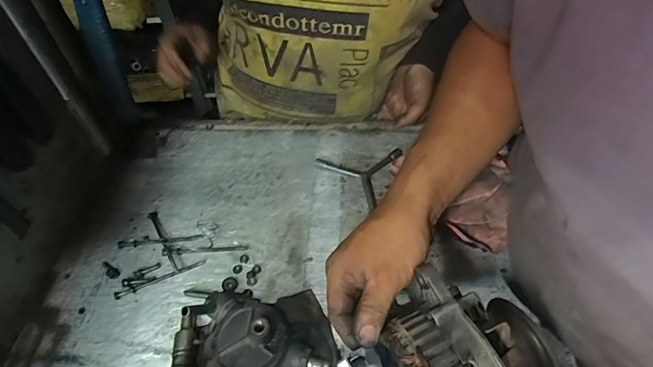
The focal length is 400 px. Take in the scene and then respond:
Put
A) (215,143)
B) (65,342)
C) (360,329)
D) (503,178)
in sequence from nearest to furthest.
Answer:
1. (360,329)
2. (65,342)
3. (503,178)
4. (215,143)

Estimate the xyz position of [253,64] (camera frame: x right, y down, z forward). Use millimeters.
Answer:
(-103, -168, 558)

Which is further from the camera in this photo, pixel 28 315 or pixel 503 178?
pixel 503 178

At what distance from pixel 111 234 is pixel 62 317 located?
0.353ft

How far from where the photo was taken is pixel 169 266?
469 millimetres

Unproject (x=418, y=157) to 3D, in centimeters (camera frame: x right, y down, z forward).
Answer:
(8.6, -2.4, 36.9)

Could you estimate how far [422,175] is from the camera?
0.359 metres

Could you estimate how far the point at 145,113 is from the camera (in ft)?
4.422

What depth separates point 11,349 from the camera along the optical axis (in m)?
0.412

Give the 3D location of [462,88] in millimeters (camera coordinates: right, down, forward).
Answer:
(132, -93, 384)

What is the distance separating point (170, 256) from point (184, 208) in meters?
0.072

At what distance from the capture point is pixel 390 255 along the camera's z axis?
33.4cm

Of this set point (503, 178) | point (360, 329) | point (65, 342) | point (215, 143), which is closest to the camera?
point (360, 329)

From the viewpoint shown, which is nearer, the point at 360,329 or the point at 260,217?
the point at 360,329

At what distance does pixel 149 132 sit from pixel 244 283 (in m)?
0.303

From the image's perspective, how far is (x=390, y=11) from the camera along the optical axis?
18.74 inches

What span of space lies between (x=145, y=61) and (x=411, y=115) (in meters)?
1.058

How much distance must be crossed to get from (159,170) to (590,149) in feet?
1.677

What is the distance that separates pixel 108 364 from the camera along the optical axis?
40.5 centimetres

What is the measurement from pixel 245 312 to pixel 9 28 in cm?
34.5

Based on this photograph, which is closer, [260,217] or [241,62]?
[260,217]

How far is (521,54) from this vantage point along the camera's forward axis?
0.274 m

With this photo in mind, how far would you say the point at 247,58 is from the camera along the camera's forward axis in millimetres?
559
